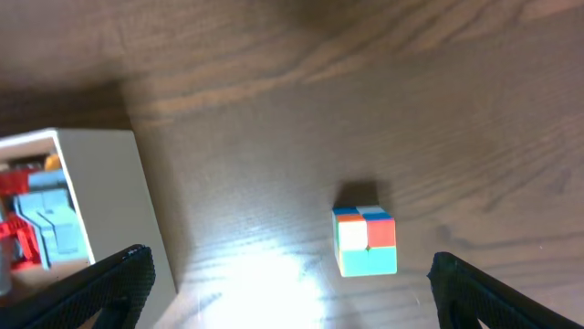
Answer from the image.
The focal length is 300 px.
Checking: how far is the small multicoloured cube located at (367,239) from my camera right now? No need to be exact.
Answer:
Around 0.26 m
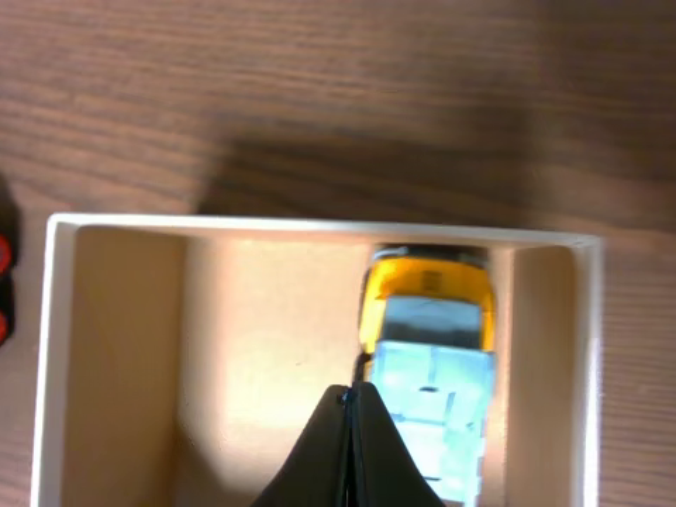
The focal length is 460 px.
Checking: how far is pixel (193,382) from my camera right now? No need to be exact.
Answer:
Around 0.26 m
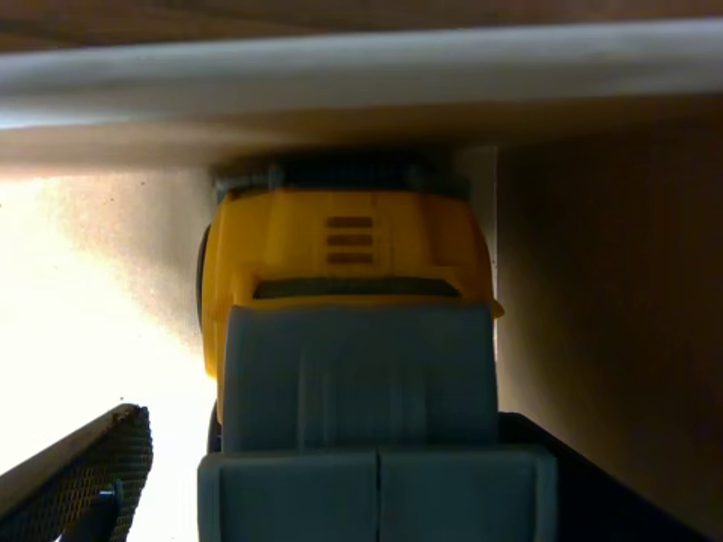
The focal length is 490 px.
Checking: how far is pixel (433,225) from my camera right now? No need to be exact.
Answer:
Around 0.09 m
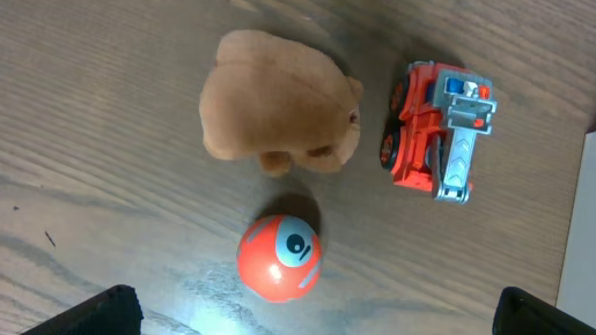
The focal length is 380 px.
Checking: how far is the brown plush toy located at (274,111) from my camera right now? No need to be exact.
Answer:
Around 0.22 m
